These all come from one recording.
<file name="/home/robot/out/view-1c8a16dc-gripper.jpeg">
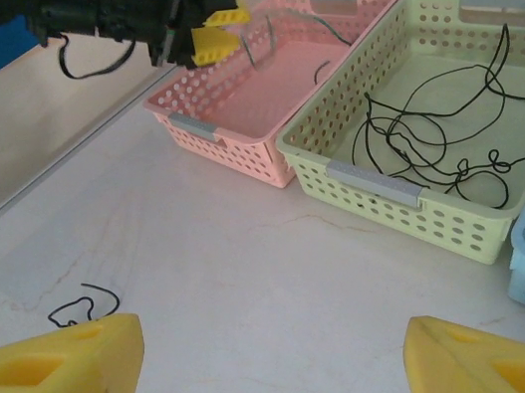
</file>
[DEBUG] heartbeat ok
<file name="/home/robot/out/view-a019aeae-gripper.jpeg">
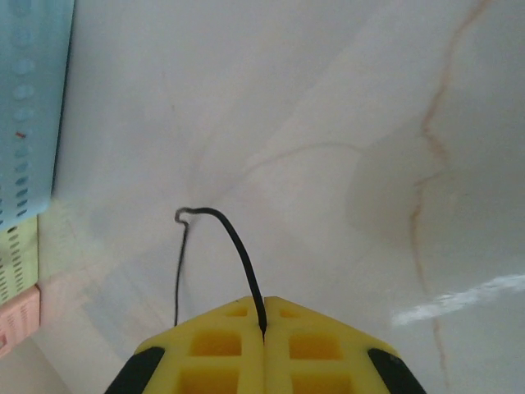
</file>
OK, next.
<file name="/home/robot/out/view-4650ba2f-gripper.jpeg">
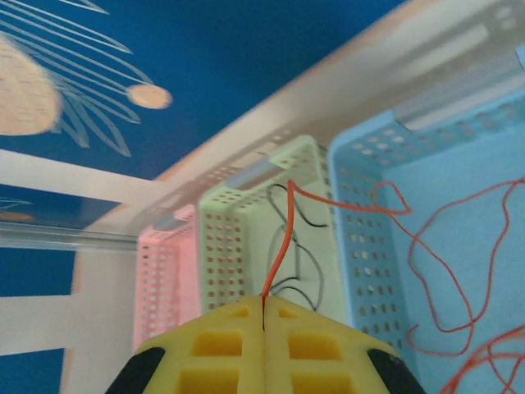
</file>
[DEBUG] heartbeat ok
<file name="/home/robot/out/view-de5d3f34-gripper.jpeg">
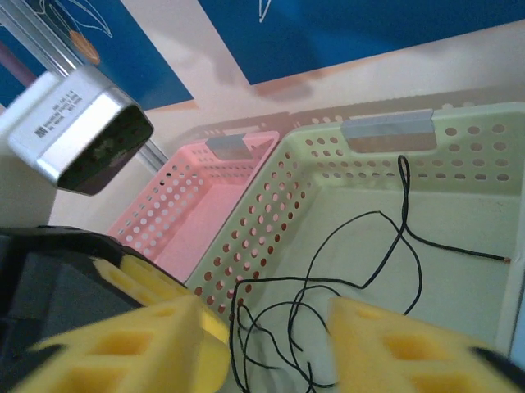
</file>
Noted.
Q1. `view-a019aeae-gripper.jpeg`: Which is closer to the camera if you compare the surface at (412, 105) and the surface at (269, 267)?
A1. the surface at (412, 105)

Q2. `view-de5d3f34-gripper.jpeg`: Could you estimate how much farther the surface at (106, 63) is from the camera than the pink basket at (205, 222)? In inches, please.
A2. 2.8in

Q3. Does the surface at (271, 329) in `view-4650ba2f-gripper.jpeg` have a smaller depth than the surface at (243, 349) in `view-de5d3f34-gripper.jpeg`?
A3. yes

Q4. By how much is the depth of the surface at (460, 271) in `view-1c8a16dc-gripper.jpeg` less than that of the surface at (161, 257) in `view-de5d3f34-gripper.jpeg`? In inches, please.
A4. 5.5in

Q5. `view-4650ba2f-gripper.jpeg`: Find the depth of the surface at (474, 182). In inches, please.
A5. 10.4in

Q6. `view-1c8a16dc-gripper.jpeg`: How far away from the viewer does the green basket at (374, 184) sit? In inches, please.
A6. 11.9in

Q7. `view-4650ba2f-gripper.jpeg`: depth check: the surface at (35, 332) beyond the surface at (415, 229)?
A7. yes

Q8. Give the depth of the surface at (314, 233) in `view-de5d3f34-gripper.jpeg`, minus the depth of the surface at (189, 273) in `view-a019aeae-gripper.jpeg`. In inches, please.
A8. 6.4in

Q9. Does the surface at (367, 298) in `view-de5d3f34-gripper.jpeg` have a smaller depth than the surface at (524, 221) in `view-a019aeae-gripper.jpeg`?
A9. no

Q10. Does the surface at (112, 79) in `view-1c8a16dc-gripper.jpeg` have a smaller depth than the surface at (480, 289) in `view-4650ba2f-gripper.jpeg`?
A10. no

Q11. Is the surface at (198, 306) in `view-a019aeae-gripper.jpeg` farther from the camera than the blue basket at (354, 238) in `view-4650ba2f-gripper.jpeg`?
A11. no

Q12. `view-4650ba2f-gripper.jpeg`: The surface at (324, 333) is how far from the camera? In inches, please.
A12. 2.8in

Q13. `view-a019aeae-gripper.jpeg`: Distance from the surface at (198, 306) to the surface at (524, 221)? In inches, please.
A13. 6.1in

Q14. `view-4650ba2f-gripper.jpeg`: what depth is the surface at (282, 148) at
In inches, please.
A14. 13.3in

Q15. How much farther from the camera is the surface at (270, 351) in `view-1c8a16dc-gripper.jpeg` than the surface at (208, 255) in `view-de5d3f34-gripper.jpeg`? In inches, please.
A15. 1.9in

